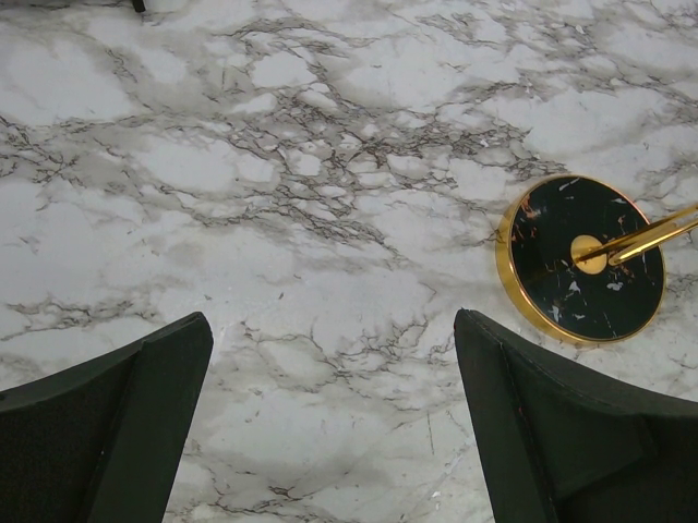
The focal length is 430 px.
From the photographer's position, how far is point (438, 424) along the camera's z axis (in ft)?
1.08

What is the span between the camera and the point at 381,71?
40.9 cm

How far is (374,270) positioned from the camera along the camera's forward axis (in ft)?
1.16

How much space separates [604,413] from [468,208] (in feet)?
1.10

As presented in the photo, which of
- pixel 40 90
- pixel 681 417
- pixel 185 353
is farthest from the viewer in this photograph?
pixel 40 90

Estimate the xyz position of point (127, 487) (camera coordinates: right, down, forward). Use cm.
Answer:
(-5.0, 4.8, 9.3)

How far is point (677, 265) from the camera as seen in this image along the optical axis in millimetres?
408

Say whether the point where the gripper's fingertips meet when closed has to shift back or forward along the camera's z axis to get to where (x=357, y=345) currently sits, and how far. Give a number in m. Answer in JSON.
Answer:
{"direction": "forward", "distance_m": 0.186}

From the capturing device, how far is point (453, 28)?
1.441 feet

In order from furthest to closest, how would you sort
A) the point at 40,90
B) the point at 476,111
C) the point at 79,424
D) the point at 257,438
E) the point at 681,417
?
the point at 476,111 → the point at 40,90 → the point at 257,438 → the point at 79,424 → the point at 681,417

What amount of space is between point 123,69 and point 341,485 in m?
0.38

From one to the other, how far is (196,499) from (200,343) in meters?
0.21

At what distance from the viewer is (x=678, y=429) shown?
4.9cm

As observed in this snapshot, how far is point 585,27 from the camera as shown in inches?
18.64

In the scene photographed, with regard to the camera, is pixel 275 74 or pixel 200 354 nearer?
pixel 200 354

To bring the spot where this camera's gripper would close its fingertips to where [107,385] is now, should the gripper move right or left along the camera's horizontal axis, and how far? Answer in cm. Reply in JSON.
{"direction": "left", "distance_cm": 4.3}

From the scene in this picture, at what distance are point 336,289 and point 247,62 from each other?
8.83 inches

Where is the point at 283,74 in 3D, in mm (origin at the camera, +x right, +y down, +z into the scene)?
(-64, -177, 389)

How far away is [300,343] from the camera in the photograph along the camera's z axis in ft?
1.08

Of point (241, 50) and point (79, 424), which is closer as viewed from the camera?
point (79, 424)

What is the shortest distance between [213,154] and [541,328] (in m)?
0.31

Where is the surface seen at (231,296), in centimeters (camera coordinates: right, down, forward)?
(-9.3, 2.3, 32.8)

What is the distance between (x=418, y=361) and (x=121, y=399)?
0.27 metres

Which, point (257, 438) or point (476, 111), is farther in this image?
point (476, 111)

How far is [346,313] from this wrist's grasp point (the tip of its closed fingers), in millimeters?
192

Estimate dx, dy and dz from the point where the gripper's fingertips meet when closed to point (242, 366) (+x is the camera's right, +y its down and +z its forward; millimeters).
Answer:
(-75, 55, 167)

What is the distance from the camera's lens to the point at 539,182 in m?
0.41
